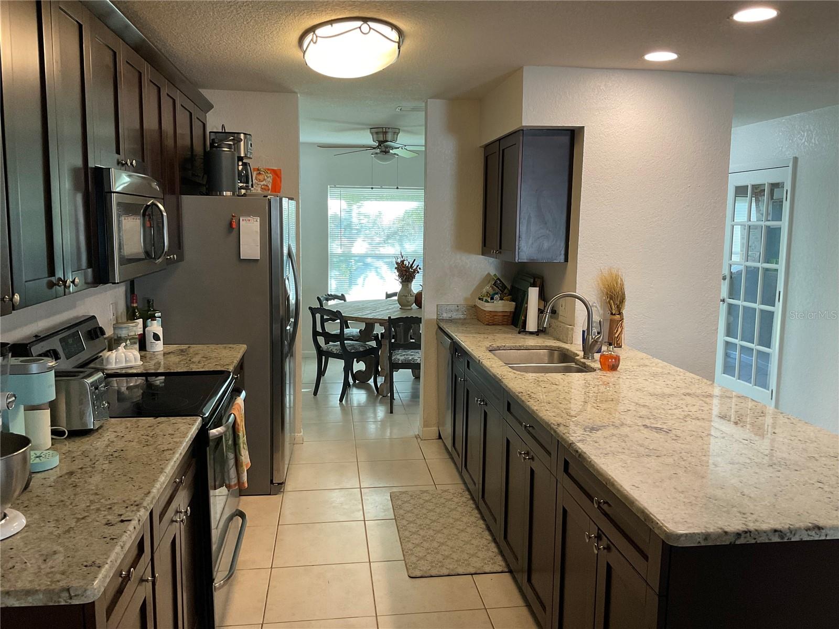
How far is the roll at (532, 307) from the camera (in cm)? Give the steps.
Edge pixels: (534, 286), (531, 332)
Actual size ≈ 29.2 cm
Size in the image = √((534 - 531)² + (332 - 286)²) = 46 px
Focal length ≈ 700 px
Depth = focal length × actual size / size in the image = 700 × 29.2 / 46 = 444.3 cm
